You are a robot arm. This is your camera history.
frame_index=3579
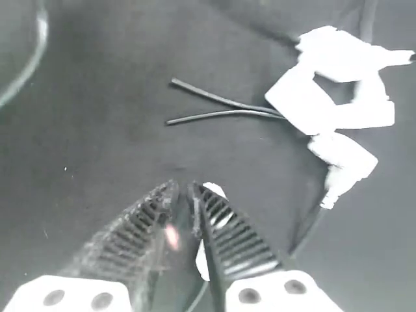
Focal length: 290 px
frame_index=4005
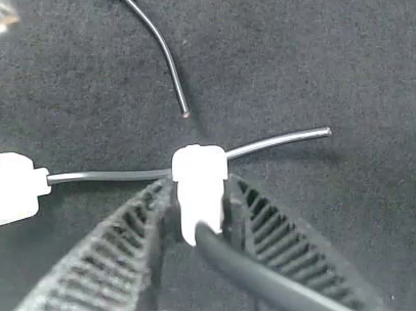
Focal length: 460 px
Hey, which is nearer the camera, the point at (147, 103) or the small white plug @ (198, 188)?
The small white plug @ (198, 188).
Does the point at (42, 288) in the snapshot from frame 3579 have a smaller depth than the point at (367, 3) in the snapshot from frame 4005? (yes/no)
Yes.
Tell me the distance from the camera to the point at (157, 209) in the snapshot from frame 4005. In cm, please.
11.6 centimeters.
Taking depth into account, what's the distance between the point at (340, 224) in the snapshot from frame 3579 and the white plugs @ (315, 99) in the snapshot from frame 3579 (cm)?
13.9 centimeters.
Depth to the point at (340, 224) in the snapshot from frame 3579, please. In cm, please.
30.0 centimeters.
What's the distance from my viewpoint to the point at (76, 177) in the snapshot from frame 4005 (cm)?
21.5 centimeters.
